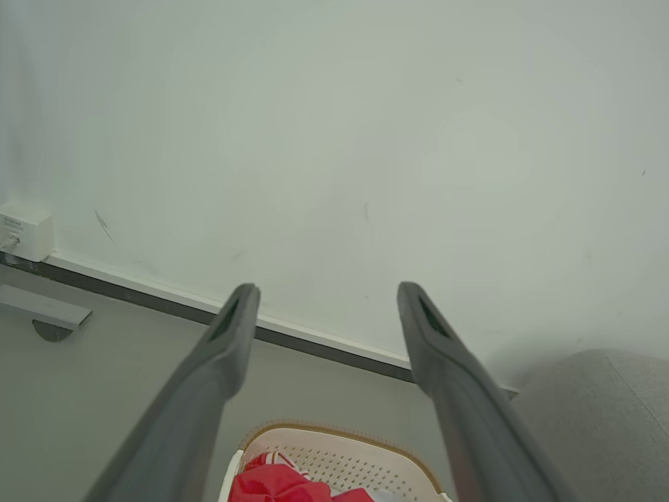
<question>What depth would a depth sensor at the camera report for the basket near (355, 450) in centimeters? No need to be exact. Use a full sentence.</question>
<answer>Measured from the camera, the basket near (355, 450) is 49 centimetres away.</answer>
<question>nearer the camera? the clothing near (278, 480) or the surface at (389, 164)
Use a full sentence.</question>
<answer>Of the clothing near (278, 480) and the surface at (389, 164), nearest the camera position is the clothing near (278, 480).</answer>
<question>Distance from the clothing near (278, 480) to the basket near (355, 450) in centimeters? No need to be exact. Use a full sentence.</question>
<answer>The segment joining the basket near (355, 450) and the clothing near (278, 480) has a length of 15 centimetres.</answer>
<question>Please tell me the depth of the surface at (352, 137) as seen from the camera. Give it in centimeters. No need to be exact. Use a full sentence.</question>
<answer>The camera depth at the surface at (352, 137) is 55 centimetres.</answer>
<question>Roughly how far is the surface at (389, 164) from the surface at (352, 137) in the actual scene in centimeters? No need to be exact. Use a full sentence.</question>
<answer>From the surface at (389, 164) to the surface at (352, 137) it is 7 centimetres.</answer>
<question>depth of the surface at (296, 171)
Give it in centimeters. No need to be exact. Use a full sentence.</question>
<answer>As far as I can tell, the surface at (296, 171) is 58 centimetres from the camera.</answer>
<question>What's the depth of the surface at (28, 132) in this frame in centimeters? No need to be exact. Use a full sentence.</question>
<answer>The distance between the camera and the surface at (28, 132) comes out to 55 centimetres.</answer>
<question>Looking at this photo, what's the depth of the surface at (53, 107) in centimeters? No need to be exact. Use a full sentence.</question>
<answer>Seen from the camera, the surface at (53, 107) lies at a depth of 54 centimetres.</answer>
